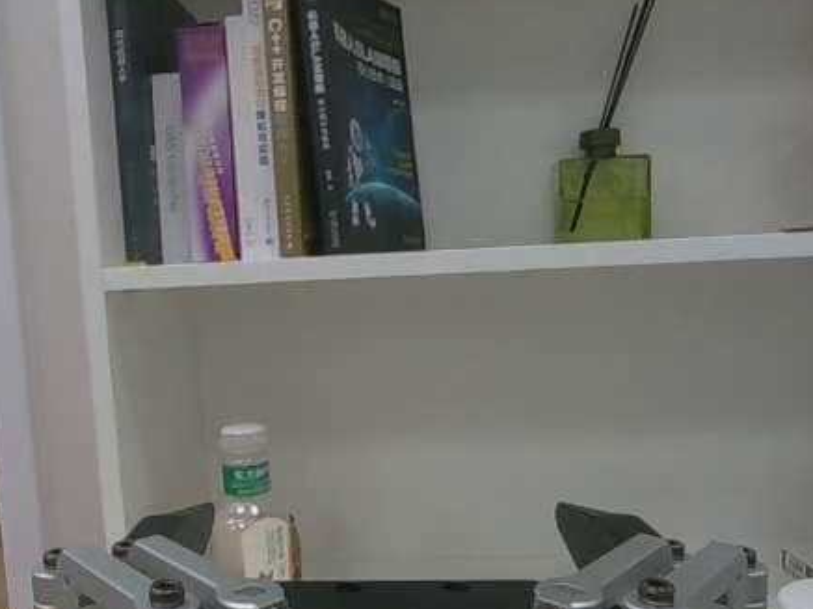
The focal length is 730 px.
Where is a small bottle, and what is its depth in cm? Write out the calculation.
Position in the image: (613, 209)
Opposite edges: (559, 185), (650, 185)
Size in pixels = 650 - 559 = 91 px
True size ~ 9.1 cm
Depth = focal length * true size / size in pixels = 730 * 9.1 / 91 = 73.0 cm
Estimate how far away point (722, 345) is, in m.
0.788
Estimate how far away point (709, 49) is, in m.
0.753
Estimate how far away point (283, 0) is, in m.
0.594
